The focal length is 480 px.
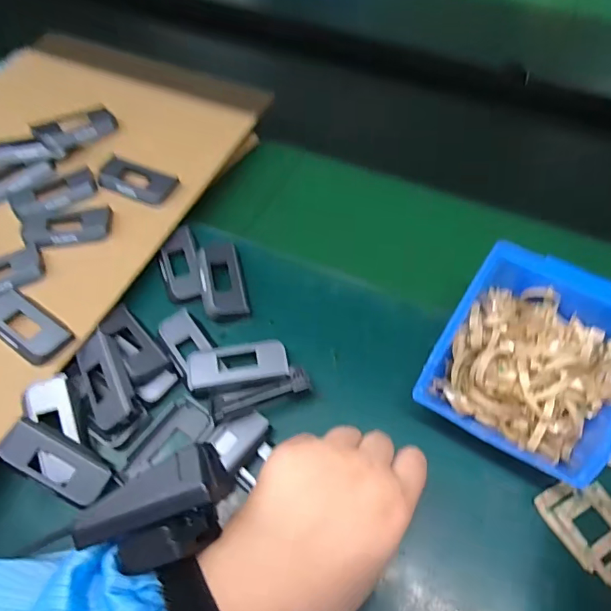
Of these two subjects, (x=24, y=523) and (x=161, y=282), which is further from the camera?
(x=161, y=282)

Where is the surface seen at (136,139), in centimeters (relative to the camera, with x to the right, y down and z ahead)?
(-15.8, -15.2, 48.6)

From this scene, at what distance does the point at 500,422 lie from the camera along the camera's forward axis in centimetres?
31.4

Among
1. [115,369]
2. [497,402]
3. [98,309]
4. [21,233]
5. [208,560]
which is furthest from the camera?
[21,233]

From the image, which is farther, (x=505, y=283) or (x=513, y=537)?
(x=505, y=283)

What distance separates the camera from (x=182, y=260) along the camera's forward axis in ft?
1.398

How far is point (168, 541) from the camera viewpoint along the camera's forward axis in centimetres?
20.4

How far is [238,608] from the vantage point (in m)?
0.199

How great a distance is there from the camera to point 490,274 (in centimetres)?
34.8

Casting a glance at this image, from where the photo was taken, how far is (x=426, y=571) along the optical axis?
0.936ft

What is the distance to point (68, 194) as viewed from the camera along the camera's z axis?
45.8cm

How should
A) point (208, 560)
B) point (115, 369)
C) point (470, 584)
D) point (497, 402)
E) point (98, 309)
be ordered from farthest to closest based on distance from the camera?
point (98, 309) → point (115, 369) → point (497, 402) → point (470, 584) → point (208, 560)

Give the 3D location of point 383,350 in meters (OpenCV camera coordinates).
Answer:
(0.063, 0.038, 0.372)

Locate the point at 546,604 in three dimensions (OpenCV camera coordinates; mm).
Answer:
(153, 191, 272)

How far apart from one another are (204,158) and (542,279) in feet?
1.043

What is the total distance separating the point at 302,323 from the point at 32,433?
0.688ft

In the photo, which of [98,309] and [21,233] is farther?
[21,233]

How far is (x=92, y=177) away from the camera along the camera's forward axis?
0.465 m

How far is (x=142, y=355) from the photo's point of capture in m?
0.372

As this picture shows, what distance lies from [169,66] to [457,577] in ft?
1.871

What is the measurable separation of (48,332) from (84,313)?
2.9 centimetres

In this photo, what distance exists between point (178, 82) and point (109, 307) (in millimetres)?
270

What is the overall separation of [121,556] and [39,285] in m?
0.266
